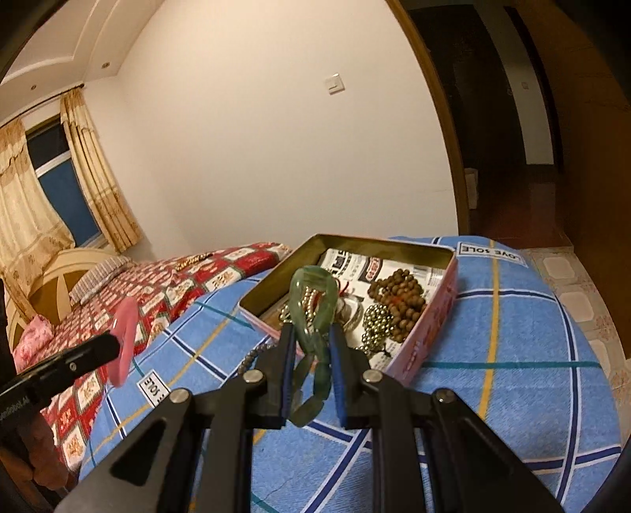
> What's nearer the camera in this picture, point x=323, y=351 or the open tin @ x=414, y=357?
point x=323, y=351
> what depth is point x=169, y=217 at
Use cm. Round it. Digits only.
218
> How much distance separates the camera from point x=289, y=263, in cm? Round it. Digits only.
32
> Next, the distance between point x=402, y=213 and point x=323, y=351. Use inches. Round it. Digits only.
50
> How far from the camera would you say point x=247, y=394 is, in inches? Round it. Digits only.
3
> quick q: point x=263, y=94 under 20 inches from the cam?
No
